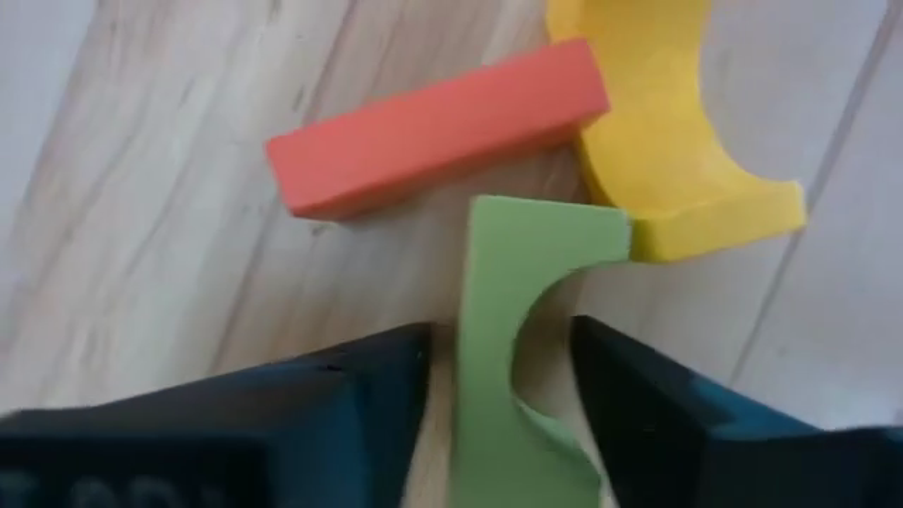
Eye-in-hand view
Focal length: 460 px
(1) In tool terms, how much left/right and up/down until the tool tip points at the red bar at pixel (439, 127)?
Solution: 1.3 centimetres left, then 5.0 centimetres up
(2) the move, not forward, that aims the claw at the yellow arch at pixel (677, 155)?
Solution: 4.1 centimetres right, then 4.2 centimetres up
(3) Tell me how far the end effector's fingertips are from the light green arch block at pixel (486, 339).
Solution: Approx. 3.2 centimetres
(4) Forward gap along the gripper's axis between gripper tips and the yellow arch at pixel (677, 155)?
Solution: Approx. 1.0 centimetres
